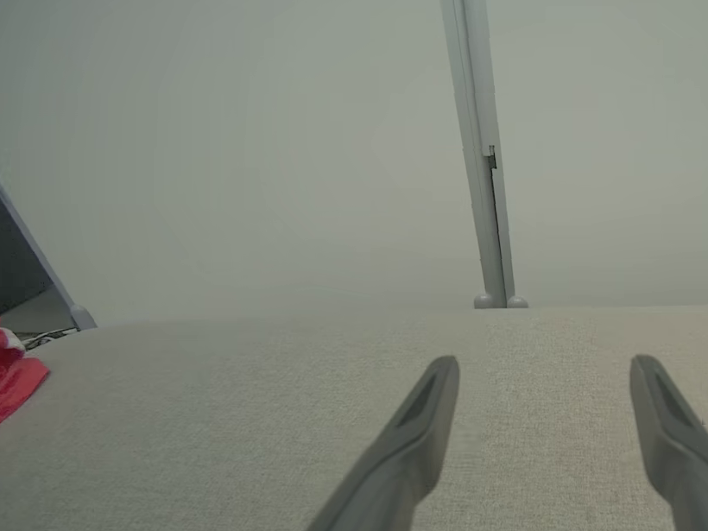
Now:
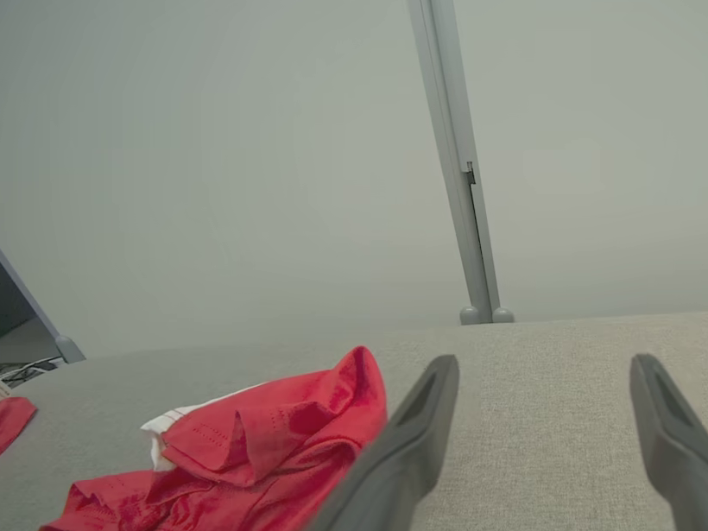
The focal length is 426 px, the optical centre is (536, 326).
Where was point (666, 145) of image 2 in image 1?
[693, 135]
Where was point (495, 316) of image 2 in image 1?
[509, 303]
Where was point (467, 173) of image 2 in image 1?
[489, 157]
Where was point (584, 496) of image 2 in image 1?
[605, 479]
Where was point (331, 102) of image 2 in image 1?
[354, 78]
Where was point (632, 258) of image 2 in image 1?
[651, 250]
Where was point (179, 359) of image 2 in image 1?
[192, 329]
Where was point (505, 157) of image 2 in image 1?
[527, 141]
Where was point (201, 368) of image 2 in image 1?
[215, 338]
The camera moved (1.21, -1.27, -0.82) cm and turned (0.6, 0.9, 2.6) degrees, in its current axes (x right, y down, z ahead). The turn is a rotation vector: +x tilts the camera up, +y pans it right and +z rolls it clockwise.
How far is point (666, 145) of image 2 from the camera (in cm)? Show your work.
Match in image 1: (693, 135)
Lens distortion: small
With the camera's turn undone = (693, 135) rotated by (-0.6, -0.9, -2.6) degrees = (676, 135)
Shift in x = 676 - 666 = 10 px
Pixels from centre = 676 - 536 = 140 px
Depth = (focal length × move right - pixels from centre × move ahead) / shift = (426 × 1.21 - 140 × (-0.82)) / 10 = (515.46 - (-114.8)) / 10 = 630.26 / 10 = 63.0 cm
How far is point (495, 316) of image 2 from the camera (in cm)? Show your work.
Match in image 1: (509, 303)
Lens distortion: small
With the camera's turn undone = (509, 303) rotated by (-0.6, -0.9, -2.6) degrees = (501, 309)
Shift in y = 309 - 316 = -7 px, too small to triangulate
Estimated depth ≈ 79.5 cm
